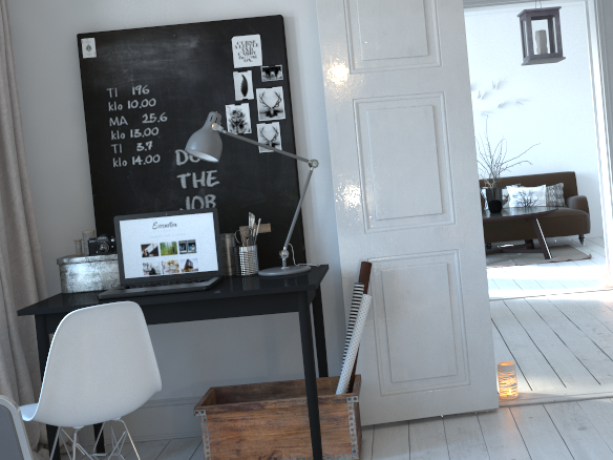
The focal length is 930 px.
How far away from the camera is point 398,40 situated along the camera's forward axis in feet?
13.5

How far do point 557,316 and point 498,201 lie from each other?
3.58m

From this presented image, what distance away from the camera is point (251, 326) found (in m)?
4.42

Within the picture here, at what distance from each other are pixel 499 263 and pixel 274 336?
559cm

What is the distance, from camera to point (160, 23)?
4.35 metres

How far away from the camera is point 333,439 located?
3810 mm

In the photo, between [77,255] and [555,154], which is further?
[555,154]

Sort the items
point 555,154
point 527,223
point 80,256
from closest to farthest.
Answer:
1. point 80,256
2. point 527,223
3. point 555,154

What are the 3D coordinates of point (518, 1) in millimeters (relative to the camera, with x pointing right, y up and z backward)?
(1650, 1784, -7095)

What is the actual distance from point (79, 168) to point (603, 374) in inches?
110

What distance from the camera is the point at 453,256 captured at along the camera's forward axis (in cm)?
422

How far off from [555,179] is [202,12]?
24.2 feet

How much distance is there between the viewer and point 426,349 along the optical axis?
4.23m

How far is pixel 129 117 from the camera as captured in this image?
434cm

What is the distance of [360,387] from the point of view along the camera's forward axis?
3989 mm

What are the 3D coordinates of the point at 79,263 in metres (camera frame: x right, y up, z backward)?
(-0.97, -0.14, -4.09)

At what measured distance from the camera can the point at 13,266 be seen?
13.7 ft

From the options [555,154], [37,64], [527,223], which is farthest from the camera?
[555,154]

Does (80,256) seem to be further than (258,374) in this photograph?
No

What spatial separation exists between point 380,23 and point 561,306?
3402mm

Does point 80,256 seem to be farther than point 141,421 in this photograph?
No

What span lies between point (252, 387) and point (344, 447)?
1.77 ft

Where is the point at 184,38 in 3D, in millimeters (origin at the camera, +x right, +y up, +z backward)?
(-559, 879, -4285)
